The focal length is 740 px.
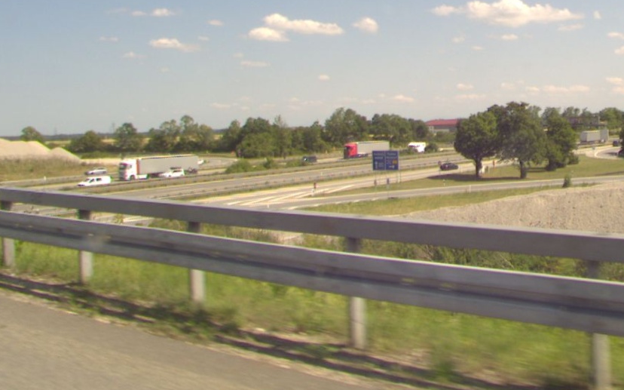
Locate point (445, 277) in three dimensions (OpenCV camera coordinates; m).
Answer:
(6.53, 3.83, 35.58)

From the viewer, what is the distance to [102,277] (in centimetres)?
889

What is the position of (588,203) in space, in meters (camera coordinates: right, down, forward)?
(15.16, 0.53, 38.82)

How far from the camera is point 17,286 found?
911 centimetres

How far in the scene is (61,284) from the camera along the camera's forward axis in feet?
29.7

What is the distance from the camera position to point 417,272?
119 ft

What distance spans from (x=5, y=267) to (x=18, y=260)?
6.1 inches

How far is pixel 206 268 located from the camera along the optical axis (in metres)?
6.68

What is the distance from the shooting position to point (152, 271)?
887cm

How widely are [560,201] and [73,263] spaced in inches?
1369

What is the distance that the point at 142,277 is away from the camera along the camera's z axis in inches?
345

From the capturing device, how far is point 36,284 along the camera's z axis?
30.1 feet

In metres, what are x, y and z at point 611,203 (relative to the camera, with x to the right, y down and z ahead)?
(16.10, 0.55, 37.78)

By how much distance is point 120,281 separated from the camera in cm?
873
